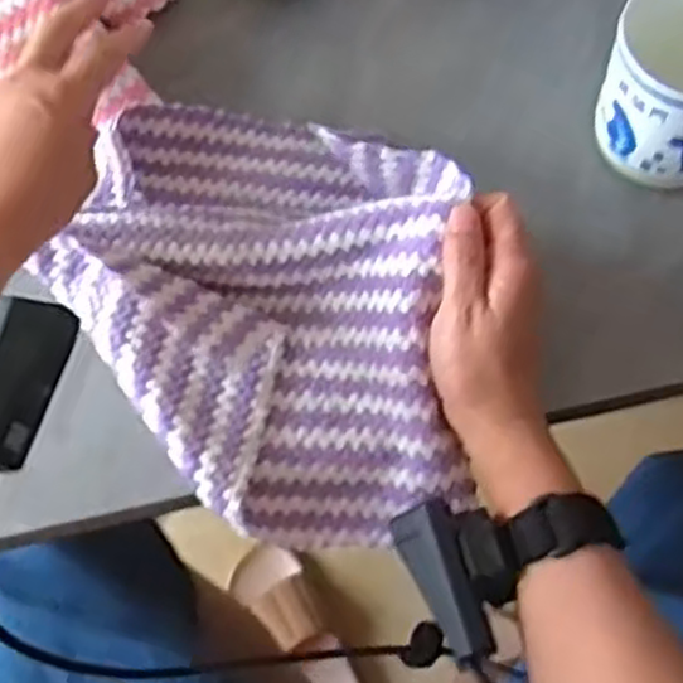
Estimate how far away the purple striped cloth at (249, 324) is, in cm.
49.8
